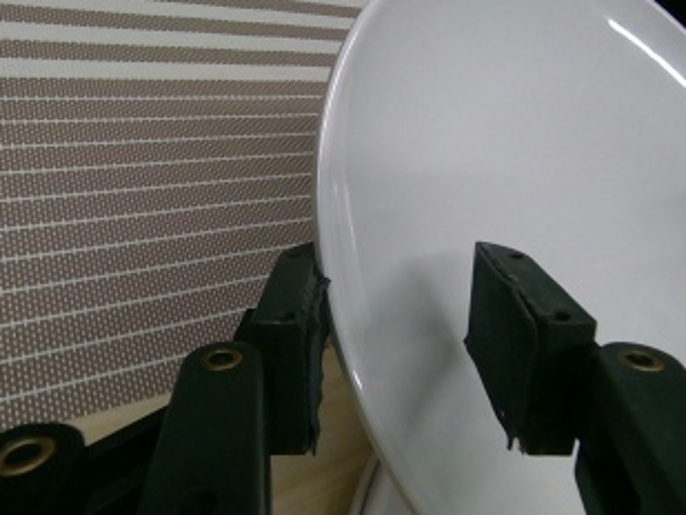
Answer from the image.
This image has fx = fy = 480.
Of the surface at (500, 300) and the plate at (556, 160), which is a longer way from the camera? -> The plate at (556, 160).
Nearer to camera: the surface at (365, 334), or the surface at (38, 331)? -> The surface at (365, 334).
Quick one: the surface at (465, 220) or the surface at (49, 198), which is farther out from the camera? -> The surface at (49, 198).
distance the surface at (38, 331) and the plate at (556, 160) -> 18.9 centimeters.
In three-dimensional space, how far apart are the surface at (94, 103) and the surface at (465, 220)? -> 18.6 centimeters.
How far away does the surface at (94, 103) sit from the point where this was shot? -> 22.3 centimeters.
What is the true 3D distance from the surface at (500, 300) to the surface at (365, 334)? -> 2.6 centimeters.
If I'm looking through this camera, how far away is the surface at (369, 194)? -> 10.3 centimeters.
